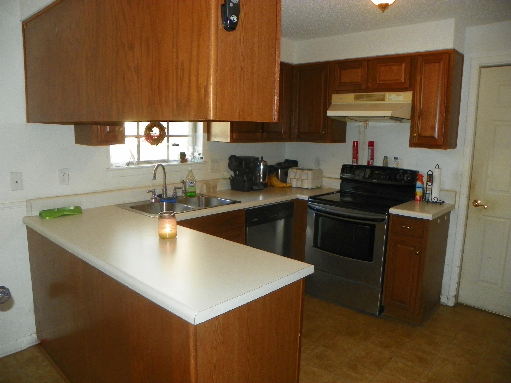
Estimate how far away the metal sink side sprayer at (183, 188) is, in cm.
324.6
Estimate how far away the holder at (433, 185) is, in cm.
322.8
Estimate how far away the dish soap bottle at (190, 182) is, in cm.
331.8
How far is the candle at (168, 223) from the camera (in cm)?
207.3
